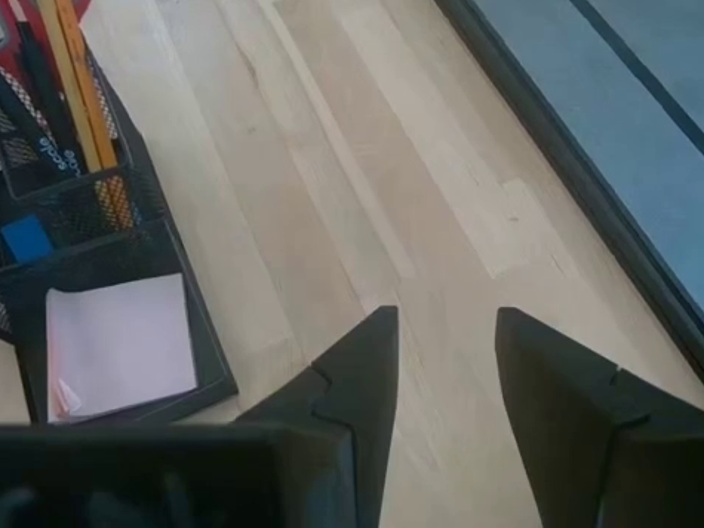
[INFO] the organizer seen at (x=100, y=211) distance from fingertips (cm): 23.0
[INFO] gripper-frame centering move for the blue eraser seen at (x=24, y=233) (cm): left by 23.0, down by 2.8
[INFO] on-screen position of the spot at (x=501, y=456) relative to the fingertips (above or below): below
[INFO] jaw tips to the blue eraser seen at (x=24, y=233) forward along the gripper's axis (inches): 6.7
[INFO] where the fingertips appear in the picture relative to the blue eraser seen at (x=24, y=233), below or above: below
